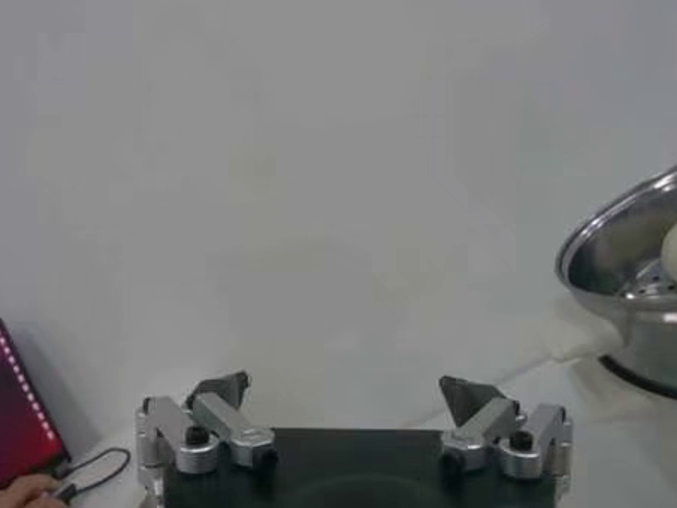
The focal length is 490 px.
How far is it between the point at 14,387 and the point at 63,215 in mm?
273

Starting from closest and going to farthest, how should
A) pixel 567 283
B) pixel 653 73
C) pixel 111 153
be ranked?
pixel 567 283
pixel 653 73
pixel 111 153

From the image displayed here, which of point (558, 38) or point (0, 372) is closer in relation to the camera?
point (558, 38)

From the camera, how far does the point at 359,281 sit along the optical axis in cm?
70.7

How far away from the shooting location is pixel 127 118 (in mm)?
682

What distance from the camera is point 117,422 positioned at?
770 millimetres

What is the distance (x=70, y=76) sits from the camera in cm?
67.5

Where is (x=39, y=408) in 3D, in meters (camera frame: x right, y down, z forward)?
(-0.457, 0.236, 0.729)

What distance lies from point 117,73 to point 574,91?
1.996ft

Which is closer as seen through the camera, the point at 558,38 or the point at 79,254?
the point at 558,38

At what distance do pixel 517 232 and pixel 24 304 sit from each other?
74.4 cm

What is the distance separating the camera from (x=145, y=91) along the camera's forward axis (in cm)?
67.4

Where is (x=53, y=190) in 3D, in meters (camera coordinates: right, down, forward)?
(-0.420, -0.093, 0.709)

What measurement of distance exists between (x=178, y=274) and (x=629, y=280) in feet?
1.876

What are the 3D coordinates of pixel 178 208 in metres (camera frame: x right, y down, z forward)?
(-0.231, -0.065, 0.703)

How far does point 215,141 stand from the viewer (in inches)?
26.84

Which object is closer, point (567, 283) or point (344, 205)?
point (567, 283)

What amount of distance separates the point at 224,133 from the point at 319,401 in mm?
417

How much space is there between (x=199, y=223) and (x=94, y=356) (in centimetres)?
27.8

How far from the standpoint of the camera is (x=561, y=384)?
0.655 meters

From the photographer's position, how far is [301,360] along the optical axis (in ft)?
2.417

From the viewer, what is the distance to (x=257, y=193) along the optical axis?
0.692 meters

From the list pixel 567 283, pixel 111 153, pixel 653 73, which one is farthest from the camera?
pixel 111 153
